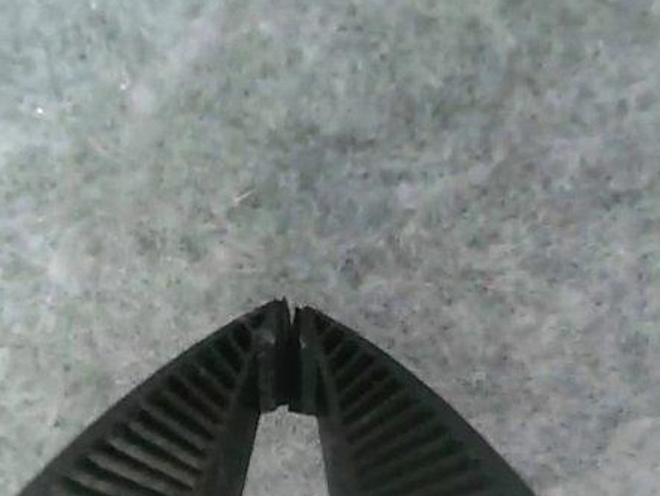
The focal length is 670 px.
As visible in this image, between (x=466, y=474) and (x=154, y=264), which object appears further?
(x=154, y=264)

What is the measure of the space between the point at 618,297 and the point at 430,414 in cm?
5.5

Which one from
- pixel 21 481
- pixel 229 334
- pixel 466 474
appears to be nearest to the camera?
pixel 466 474

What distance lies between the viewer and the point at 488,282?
129mm

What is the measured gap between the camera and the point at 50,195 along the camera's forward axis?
0.398 feet

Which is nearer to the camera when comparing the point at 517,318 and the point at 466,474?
the point at 466,474

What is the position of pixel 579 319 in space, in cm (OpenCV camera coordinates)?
(4.9, 1.4, 13.2)

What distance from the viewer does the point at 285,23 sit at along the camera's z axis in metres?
0.11

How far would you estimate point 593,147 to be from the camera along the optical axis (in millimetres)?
122

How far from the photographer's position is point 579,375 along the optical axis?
0.443 feet

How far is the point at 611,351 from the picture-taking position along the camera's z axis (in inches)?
5.27

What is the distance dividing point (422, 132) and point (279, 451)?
69 mm

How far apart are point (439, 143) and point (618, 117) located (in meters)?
0.03

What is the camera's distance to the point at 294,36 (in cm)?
11.5

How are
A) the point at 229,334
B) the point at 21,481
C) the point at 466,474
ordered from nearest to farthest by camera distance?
the point at 466,474, the point at 229,334, the point at 21,481

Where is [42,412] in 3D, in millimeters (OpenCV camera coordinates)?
(-56, 32, 133)

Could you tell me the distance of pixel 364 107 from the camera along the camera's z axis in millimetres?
119

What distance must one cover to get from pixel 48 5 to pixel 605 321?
116 mm

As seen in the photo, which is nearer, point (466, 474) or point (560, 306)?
point (466, 474)

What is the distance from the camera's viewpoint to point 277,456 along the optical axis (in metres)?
0.14

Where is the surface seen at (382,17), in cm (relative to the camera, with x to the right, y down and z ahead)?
(0.9, -4.0, 11.4)

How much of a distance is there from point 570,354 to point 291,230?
0.06 metres
